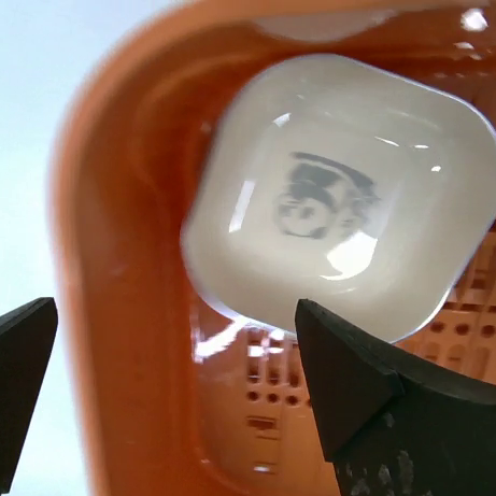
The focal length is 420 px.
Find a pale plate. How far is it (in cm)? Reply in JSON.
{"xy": [354, 187], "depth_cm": 24.4}
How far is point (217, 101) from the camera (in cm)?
23.5
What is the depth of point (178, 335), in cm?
30.8
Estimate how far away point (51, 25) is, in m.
0.300
